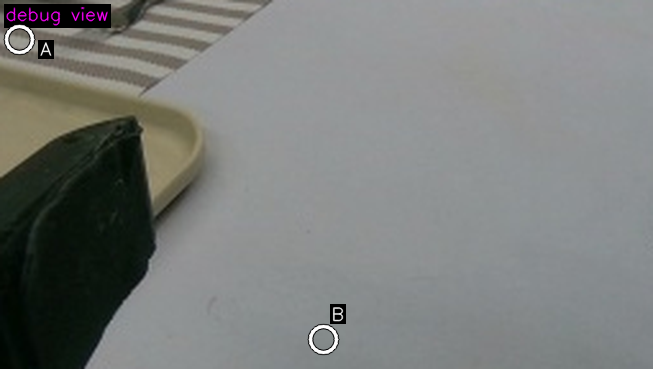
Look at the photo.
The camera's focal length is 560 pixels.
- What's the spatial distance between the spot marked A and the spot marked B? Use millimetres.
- Around 281 millimetres
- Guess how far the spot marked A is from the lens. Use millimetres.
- Around 337 millimetres
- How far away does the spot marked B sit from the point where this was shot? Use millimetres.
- Around 167 millimetres
